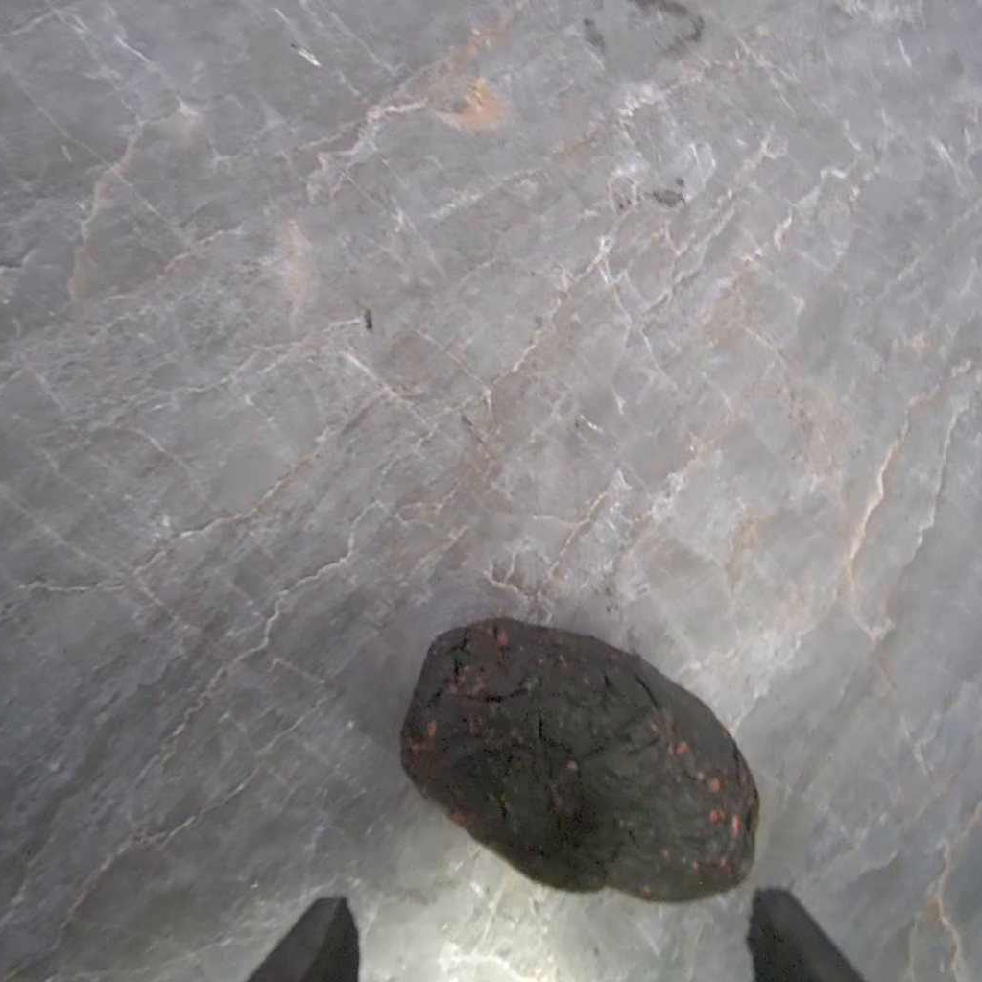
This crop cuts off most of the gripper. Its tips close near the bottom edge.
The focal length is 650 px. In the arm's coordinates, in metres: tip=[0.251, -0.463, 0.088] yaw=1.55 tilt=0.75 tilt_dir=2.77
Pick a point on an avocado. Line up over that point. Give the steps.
Avocado: pixel (579, 763)
Where the gripper would land: (441, 858)
Error right in the image: about 0.018 m
Error up in the image: about 0.022 m
Image right, in the arm's axes = (cos(yaw), sin(yaw)) = (cos(1.55), sin(1.55)) = (0.021, 1.000)
Image up, in the arm's axes = (-sin(yaw), cos(yaw)) = (-1.000, 0.021)
Move = error right * image right + error up * image up = 0.018 * (0.021, 1.000) + 0.022 * (-1.000, 0.021) = (-0.022, 0.018) m
Goal = tip + move = (0.251, -0.463) + (-0.022, 0.018) = (0.229, -0.445) m
Length of the move = sqrt((-0.022)^2 + 0.018^2) = 0.028 m
Lined up to begin with (within 0.02 m)? 0.028 >= 0.02, so no
